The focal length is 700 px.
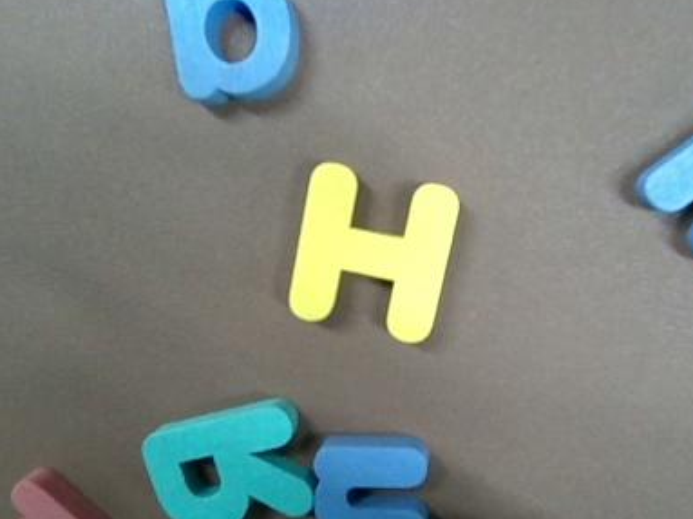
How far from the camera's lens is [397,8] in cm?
14.3

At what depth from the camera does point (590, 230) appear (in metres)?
0.141

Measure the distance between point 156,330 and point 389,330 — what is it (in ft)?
0.169

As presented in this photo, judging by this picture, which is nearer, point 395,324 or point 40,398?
point 395,324

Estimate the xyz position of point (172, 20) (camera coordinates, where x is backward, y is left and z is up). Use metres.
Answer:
(-0.141, 0.033, 0.045)

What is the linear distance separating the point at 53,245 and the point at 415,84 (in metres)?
0.085

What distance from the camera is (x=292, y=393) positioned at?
0.153m

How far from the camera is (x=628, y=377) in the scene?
14.3 centimetres

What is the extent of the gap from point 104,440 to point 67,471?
0.040 ft

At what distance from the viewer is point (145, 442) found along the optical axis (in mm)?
150

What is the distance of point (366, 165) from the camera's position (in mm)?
146

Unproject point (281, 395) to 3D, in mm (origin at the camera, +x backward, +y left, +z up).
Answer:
(-153, 14, -30)

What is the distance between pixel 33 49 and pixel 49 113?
1.3cm

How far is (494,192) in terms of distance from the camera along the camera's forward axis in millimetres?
143

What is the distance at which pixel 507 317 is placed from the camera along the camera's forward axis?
145mm

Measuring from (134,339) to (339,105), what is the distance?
6.7cm

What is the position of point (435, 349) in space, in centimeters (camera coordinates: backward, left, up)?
(-14.8, -1.9, -1.9)

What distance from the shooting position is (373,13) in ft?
0.470

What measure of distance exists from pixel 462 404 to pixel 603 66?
74 millimetres
